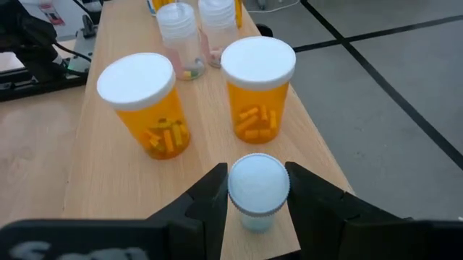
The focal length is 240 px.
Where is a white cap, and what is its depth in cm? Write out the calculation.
Location: (135, 81)
Edges: (99, 94), (173, 69)
Size in pixels = √((173 - 99)² + (94 - 69)²) = 78 px
Real size ≈ 4.2 cm
Distance from the camera = focal length · real size / size in pixels = 240 · 4.2 / 78 = 12.9 cm
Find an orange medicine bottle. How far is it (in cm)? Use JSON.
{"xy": [257, 58], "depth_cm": 14.0}
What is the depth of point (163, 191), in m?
0.16
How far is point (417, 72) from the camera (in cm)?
161.5
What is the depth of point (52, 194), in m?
0.33
